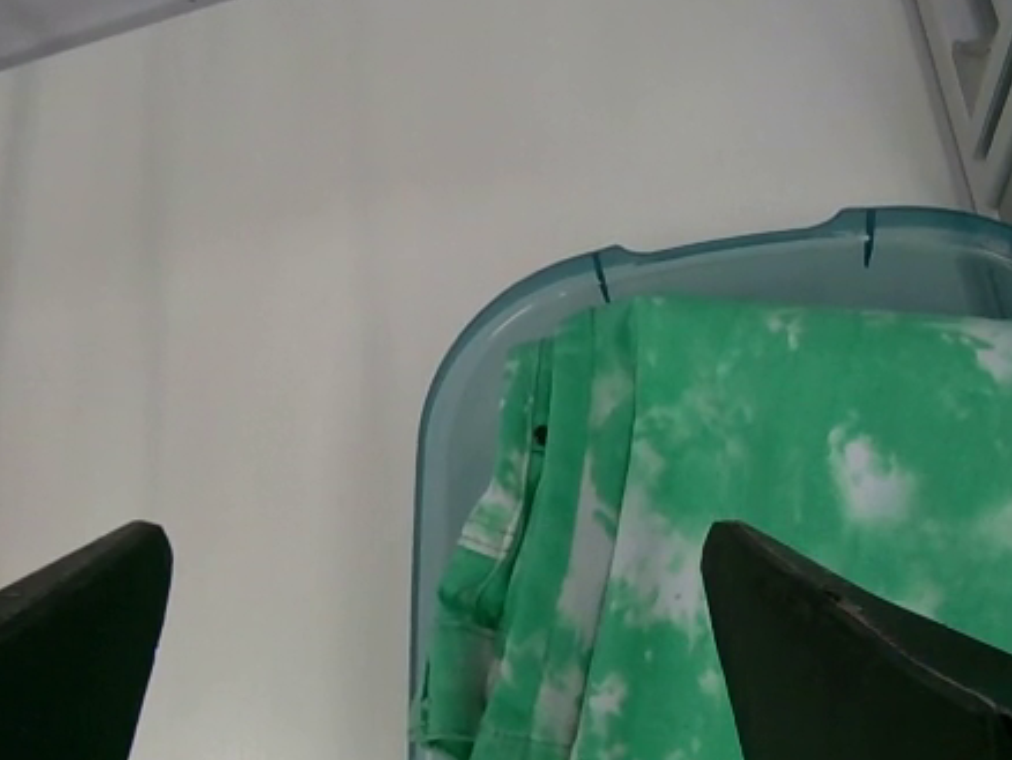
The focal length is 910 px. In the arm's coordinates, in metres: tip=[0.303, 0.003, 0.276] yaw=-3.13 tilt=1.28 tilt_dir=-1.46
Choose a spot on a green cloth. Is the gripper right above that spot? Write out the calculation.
Green cloth: at (957, 463)
Where the gripper would land: (617, 667)
Offset right in the picture: about 0.112 m
Offset up in the picture: about 0.050 m
Picture right, in the arm's axes = (cos(yaw), sin(yaw)) = (cos(-3.13), sin(-3.13)) = (-1.000, -0.012)
Picture up, in the arm's axes = (-sin(yaw), cos(yaw)) = (0.012, -1.000)
Move = offset right * picture right + offset up * picture up = 0.112 * (-1.000, -0.012) + 0.050 * (0.012, -1.000) = (-0.111, -0.051) m
New position = tip + move = (0.303, 0.003) + (-0.111, -0.051) = (0.192, -0.048) m
Length of the move = sqrt((-0.111)^2 + (-0.051)^2) = 0.122 m
Lined up (within 0.02 m)? 0.122 >= 0.02, so no
